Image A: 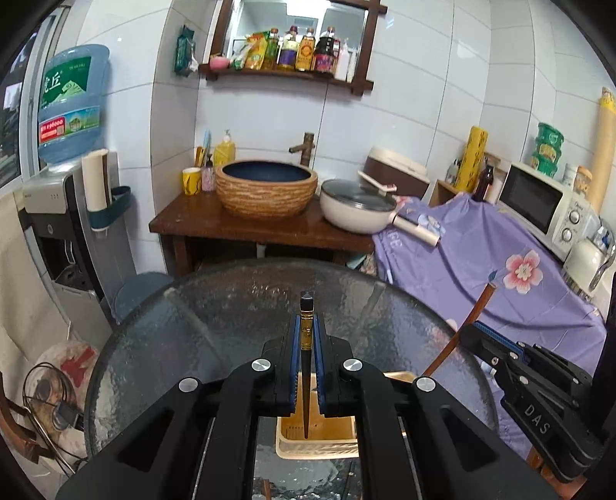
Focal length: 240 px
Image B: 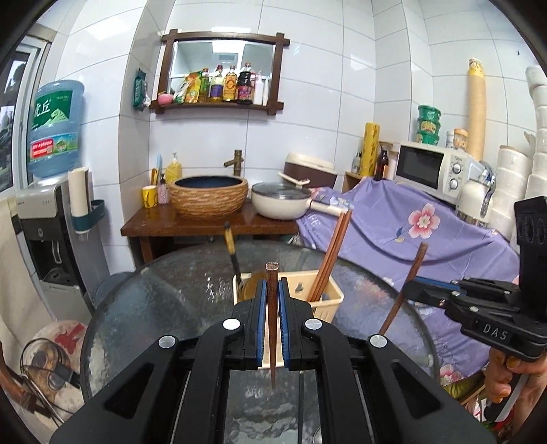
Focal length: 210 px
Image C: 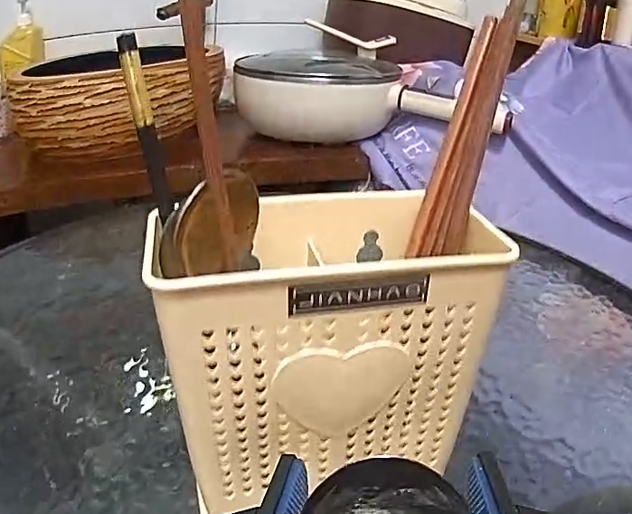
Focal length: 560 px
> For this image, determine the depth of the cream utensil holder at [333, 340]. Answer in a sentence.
I'd estimate 20.6 cm.
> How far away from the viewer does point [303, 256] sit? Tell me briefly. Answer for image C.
Maybe 26.1 cm.
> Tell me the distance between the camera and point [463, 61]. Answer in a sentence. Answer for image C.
That's 109.0 cm.
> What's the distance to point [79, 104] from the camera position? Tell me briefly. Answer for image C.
Maybe 73.6 cm.
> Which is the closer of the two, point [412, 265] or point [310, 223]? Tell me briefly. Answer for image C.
point [412, 265]
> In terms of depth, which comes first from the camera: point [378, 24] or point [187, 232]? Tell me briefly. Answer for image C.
Should be point [187, 232].
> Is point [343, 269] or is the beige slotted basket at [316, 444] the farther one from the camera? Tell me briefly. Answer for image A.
Point [343, 269], by depth.
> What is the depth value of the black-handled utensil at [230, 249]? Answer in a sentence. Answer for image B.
I'd estimate 27.5 cm.
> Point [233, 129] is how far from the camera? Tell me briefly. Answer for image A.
Maybe 93.9 cm.
